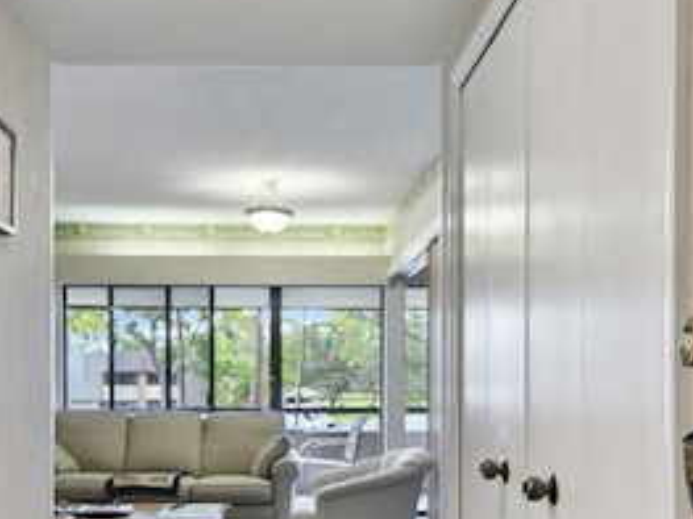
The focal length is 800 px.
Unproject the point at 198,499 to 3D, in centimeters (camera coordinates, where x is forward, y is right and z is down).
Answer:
(535, -103, 168)

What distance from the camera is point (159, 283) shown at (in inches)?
278

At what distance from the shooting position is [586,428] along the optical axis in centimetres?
138

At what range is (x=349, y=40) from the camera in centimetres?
265

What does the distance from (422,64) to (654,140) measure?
5.75 feet

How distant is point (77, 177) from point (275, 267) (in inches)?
88.8

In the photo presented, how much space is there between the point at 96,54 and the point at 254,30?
1.89ft

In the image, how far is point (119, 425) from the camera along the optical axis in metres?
5.97

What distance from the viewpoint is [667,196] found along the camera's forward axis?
1.11m

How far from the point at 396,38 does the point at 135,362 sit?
523 centimetres

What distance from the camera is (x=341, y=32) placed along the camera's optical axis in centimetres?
259

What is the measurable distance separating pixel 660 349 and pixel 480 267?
1094 mm

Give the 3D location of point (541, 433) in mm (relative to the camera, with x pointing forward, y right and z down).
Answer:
(1616, 389, 355)

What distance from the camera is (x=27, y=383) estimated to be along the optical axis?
2.42m

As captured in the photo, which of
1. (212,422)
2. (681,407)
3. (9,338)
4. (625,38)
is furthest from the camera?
(212,422)

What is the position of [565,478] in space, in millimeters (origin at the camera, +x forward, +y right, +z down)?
(1463, 397, 404)

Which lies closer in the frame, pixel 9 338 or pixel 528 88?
pixel 528 88

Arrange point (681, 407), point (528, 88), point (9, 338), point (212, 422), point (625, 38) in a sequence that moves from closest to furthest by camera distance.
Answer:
point (681, 407) < point (625, 38) < point (528, 88) < point (9, 338) < point (212, 422)

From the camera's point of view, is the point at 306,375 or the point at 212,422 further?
the point at 306,375

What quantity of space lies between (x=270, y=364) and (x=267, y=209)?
2.34 meters

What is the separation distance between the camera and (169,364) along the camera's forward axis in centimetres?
718

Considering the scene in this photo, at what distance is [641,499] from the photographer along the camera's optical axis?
1.15m

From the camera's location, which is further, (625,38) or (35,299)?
(35,299)
